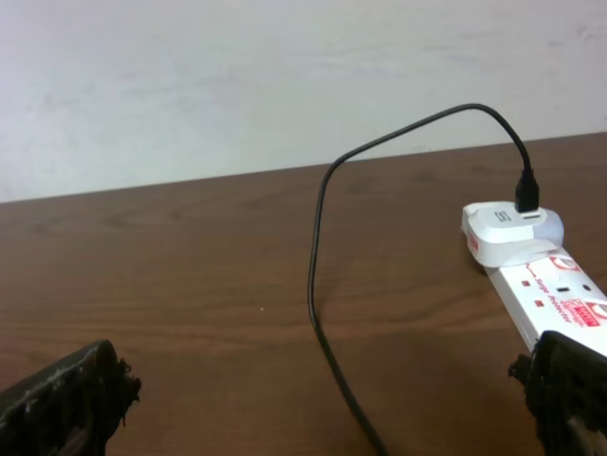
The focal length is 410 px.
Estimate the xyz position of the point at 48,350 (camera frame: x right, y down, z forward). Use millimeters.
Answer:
(-228, 109, 373)

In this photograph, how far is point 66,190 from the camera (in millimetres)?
676

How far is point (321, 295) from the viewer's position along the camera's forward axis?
367 millimetres

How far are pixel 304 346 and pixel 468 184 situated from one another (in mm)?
296

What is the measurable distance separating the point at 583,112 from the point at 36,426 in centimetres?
66.2

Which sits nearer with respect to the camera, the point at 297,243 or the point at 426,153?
the point at 297,243

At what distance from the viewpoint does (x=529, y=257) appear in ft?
1.055

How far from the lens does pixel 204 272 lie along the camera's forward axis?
1.418 ft

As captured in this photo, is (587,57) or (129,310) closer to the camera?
(129,310)

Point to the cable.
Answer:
(312, 271)

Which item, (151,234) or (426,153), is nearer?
(151,234)

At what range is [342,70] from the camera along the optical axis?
54.0 cm

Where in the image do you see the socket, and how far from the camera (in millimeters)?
(562, 298), 289 millimeters

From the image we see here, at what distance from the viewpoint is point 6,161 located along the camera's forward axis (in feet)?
2.155

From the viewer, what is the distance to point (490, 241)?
321 mm

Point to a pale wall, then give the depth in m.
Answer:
(297, 76), 0.550 m

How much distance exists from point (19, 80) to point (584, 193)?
73.9 centimetres

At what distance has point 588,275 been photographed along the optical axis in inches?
13.18

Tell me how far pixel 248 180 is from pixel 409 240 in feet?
0.938

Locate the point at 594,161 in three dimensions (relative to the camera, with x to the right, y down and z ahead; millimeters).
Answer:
(354, -81, 481)
